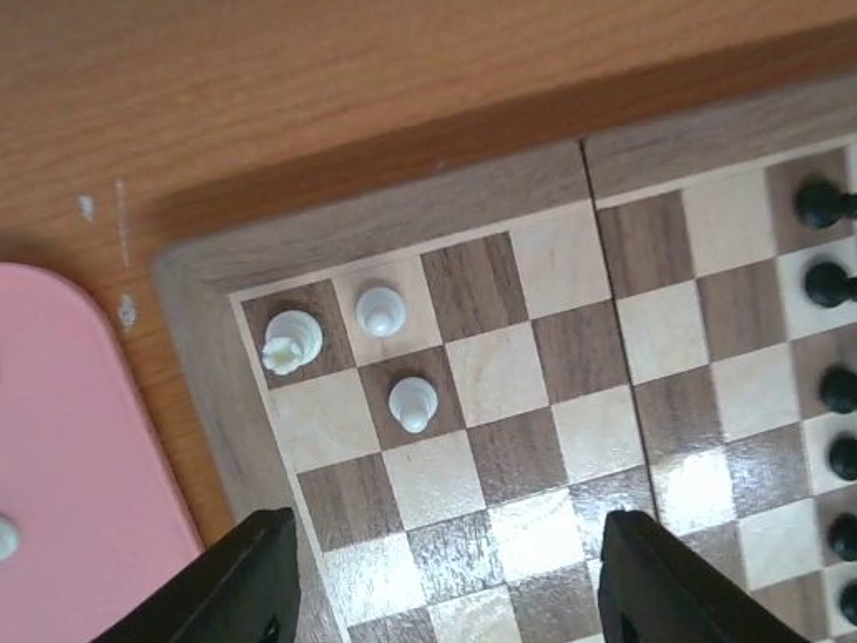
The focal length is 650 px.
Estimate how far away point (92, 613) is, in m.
0.246
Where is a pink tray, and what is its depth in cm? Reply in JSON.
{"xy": [57, 452], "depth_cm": 23.4}
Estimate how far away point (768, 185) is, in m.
0.216
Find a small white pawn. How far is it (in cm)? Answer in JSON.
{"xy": [414, 399], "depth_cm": 20.9}
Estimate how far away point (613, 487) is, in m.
0.228
